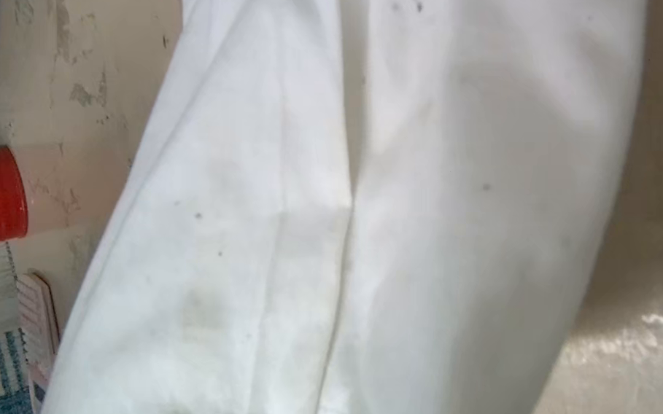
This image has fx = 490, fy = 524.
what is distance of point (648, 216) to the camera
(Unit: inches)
It's about 5 inches away.

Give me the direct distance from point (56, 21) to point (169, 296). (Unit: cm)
approx 31 centimeters

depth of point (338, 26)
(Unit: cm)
Depth: 14 centimeters.

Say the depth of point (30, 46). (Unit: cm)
The depth is 46 centimeters.

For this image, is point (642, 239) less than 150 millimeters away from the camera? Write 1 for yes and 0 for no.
1

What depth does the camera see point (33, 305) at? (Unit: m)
Somewhere near 0.57 meters.

